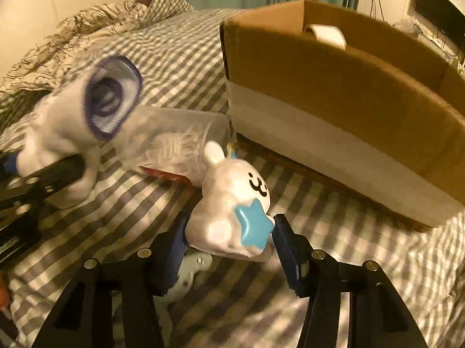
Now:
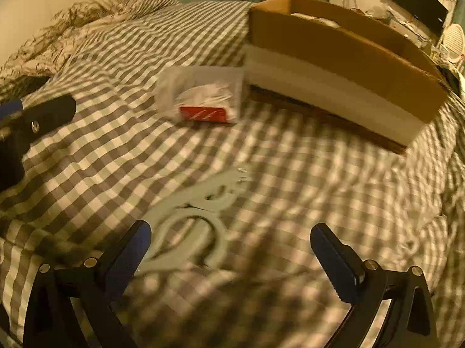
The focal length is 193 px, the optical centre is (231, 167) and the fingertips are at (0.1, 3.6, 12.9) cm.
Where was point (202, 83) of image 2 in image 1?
[174, 130]
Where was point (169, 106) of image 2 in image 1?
[132, 161]
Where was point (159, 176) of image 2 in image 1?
[117, 247]
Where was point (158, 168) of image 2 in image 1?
[117, 237]
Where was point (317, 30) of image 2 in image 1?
[319, 59]
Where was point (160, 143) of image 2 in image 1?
[121, 206]
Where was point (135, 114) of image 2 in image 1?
[103, 164]
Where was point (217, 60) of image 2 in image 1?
[210, 88]
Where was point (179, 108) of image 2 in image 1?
[139, 166]
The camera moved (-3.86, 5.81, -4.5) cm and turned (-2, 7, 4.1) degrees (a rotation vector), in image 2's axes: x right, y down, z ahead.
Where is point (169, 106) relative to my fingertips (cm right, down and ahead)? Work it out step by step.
Same point in image 1: (132, 161)
Lens distortion: large, but it has little effect on this depth
Without the rotation = (132, 161) rotated by (2, -7, -4.1) degrees = (99, 162)
Disparity in x = 99 - 169 = -70 px
Pixels from centre = 99 - 231 = -132 px
Depth = (focal length × move right - pixels from centre × move ahead) / disparity = (193 × (-3.86) - (-132) × (-4.5)) / (-70) = (-744.98 - 594) / (-70) = -1338.98 / (-70) = 19.1 cm
Right of the camera ≈ -6.6 cm
Down from the camera ≈ -6.5 cm
From the fingertips = (right, down, depth) - fingertips = (-6.6, -6.5, 19.1) - (0.1, 3.6, 12.9) = (-6.7, -10.1, 6.2) cm
Between the fingers? no
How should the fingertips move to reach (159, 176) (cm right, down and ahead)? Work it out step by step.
Same point in image 1: (117, 247)
Lens distortion: too large to triangulate
Depth ≈ 16.0 cm
Right of the camera ≈ -6.3 cm
Down from the camera ≈ 0.8 cm
From the fingertips = (right, down, depth) - fingertips = (-6.3, 0.8, 16.0) - (0.1, 3.6, 12.9) = (-6.4, -2.8, 3.1) cm
Between the fingers? no
